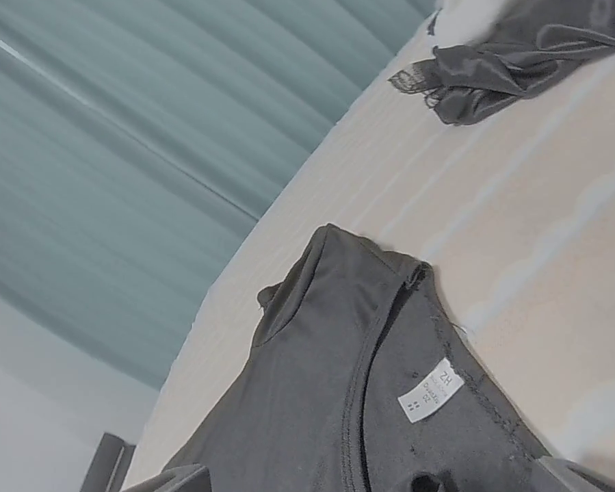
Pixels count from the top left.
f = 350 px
Could you figure out which of the spot at pixel <388, 106> and the spot at pixel <159, 316> is farther away?
Answer:
the spot at pixel <159, 316>
How far is the spot at pixel <388, 106> away from the spot at pixel <159, 316>? (Unit: centimeters) No need to be exact. Say it as you would aloud.
Answer:
two hundred centimetres
Depth estimate for the spot at pixel <205, 147>, please. (Unit: centimeters) No need to be exact. Say it as you would aloud.
Answer:
one hundred sixty-seven centimetres
How far apart, point to point, are the spot at pixel <234, 453> and the spot at pixel <341, 5>? (Unit: centimeters) No need to be exact. Say it as you would aloud.
Answer:
one hundred sixty-one centimetres
